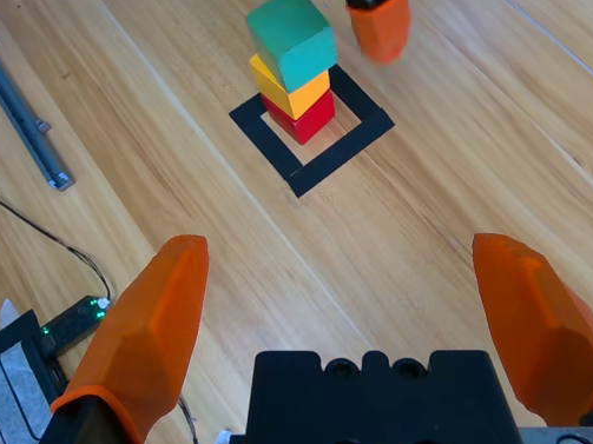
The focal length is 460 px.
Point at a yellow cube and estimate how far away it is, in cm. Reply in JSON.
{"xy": [295, 103], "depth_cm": 32.8}
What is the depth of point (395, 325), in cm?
34.5
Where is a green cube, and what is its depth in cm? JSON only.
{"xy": [292, 35], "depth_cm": 27.8}
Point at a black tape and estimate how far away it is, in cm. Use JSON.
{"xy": [303, 177], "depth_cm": 38.2}
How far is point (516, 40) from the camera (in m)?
0.395
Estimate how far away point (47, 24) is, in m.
0.448
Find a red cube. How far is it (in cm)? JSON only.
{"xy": [321, 112], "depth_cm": 36.5}
